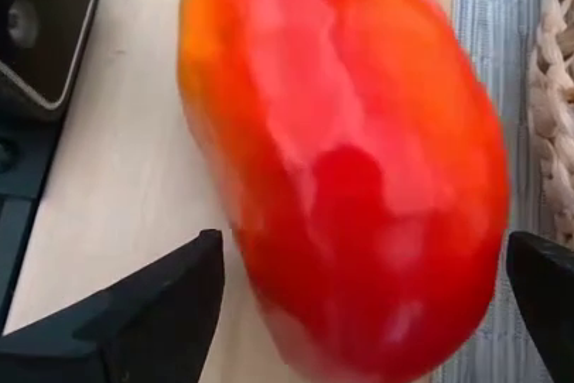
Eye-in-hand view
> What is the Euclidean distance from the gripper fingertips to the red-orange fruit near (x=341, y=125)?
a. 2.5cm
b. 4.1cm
b
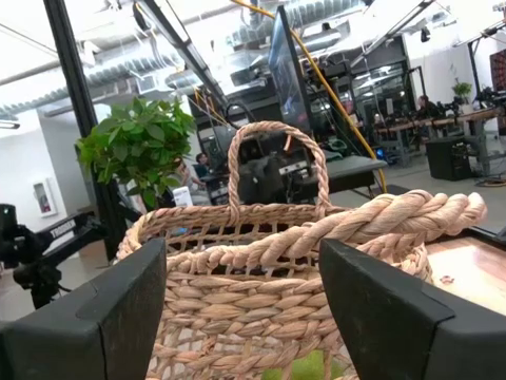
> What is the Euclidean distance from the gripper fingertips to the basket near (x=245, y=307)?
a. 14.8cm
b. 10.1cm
b
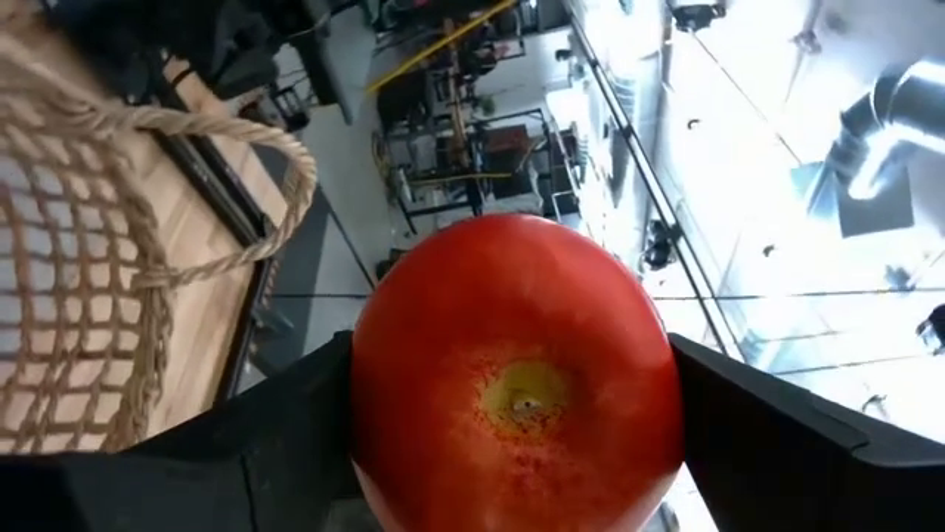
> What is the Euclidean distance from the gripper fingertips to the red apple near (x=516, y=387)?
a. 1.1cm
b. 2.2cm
b
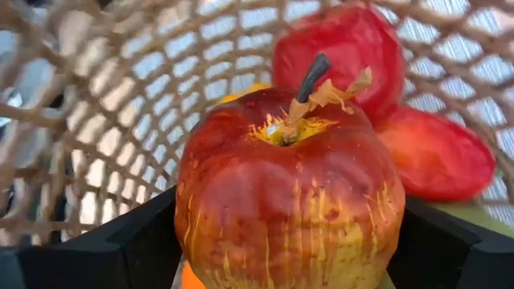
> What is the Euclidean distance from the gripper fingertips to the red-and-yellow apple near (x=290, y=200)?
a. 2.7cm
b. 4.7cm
b
